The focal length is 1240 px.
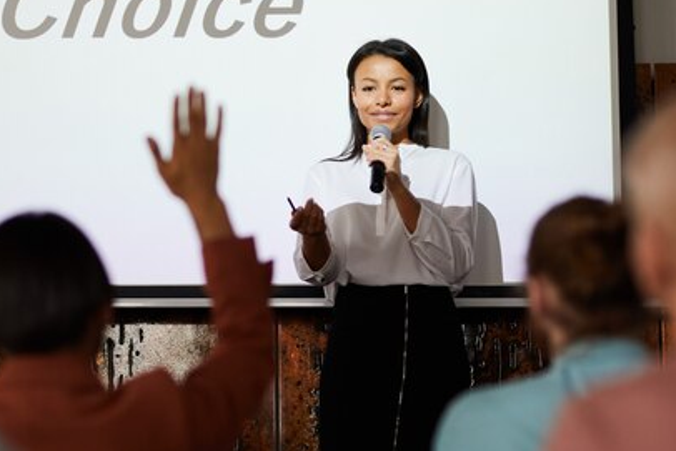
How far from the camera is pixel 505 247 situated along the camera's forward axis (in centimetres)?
354

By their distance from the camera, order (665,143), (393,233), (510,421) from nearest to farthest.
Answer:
(665,143) → (510,421) → (393,233)

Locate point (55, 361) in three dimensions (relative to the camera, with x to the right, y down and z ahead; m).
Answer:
(-0.31, 0.15, 1.35)

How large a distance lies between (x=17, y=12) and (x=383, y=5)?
1088 millimetres

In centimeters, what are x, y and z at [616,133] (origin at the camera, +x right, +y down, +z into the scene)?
(79, -26, 355)

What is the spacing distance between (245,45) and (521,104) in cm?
81

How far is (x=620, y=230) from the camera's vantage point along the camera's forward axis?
145 cm

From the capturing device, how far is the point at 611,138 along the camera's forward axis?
355 centimetres

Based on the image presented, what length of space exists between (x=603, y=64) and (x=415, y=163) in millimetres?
634

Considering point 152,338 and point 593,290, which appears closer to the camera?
point 593,290

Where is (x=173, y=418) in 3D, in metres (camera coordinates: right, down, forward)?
(-0.18, 0.21, 1.32)

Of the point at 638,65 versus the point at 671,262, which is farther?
the point at 638,65

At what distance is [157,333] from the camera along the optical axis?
11.9 feet

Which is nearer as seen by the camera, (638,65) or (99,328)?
(99,328)

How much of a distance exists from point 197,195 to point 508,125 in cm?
224

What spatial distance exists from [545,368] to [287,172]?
0.93 m

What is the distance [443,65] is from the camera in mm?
3569

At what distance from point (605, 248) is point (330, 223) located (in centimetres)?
194

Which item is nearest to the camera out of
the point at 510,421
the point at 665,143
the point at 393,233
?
the point at 665,143

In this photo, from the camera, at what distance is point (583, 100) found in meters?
3.56

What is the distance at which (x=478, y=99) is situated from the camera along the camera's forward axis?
3568mm

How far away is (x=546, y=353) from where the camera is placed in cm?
362

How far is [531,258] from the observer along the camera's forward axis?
149cm
